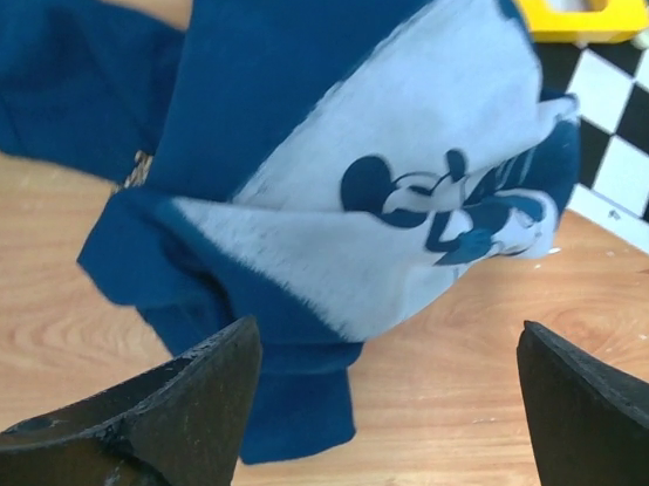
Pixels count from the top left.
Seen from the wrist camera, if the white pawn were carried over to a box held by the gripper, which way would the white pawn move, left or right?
Left.
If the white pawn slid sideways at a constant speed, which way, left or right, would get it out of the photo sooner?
Right.
